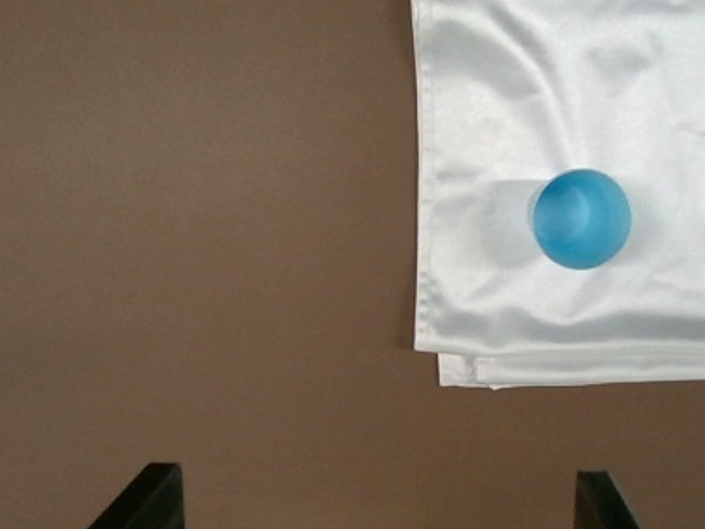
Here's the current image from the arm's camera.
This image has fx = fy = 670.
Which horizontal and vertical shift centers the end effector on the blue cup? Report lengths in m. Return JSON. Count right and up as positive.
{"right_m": 0.125, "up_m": 0.058}
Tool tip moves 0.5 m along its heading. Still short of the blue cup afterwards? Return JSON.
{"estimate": false}
